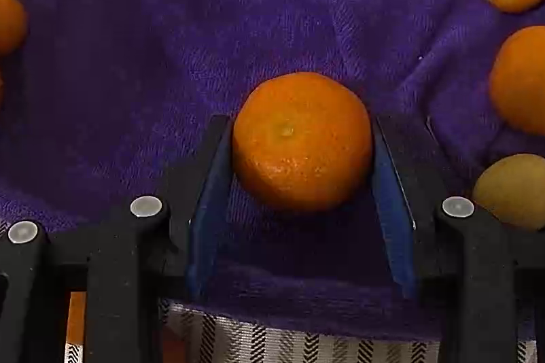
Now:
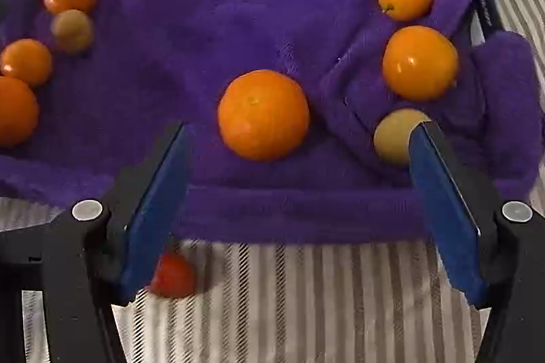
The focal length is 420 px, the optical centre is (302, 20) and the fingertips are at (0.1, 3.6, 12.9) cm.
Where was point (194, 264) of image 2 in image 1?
[187, 339]
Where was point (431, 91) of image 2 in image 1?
out of view
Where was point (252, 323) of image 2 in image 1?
out of view
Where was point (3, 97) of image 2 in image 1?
out of view
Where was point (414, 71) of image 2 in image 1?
[538, 92]
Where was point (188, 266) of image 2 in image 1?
[179, 341]
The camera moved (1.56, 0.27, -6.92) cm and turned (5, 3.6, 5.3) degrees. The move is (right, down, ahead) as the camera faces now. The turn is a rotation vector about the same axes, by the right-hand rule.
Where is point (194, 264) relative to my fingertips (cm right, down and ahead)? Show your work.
Same point in image 1: (187, 339)
Lens distortion: too large to triangulate
Estimated depth ≈ 15.7 cm
Right of the camera ≈ -4.7 cm
Down from the camera ≈ 10.7 cm
Offset = (right, down, depth) - fingertips = (-4.7, 10.7, 15.7) - (0.1, 3.6, 12.9) = (-4.8, 7.1, 2.8) cm
Between the fingers? no
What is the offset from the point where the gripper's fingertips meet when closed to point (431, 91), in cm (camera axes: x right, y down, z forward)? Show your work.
Same point in image 1: out of view, so can't triangulate
Estimated depth ≈ 17.6 cm
Right of the camera ≈ 5.7 cm
Down from the camera ≈ 3.1 cm
Offset = (right, down, depth) - fingertips = (5.7, 3.1, 17.6) - (0.1, 3.6, 12.9) = (5.6, -0.5, 4.7) cm
Between the fingers? no
